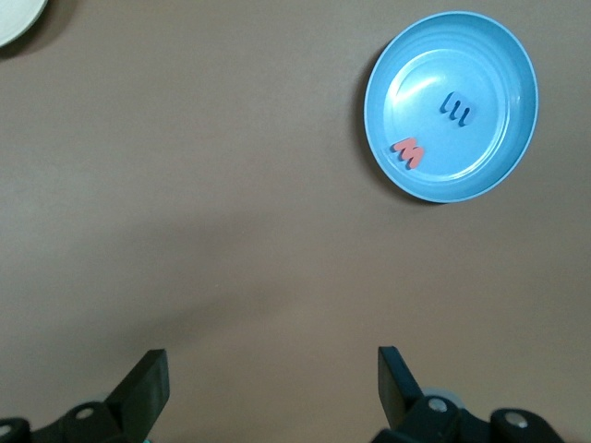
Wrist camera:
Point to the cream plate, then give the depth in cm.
(17,24), 33 centimetres

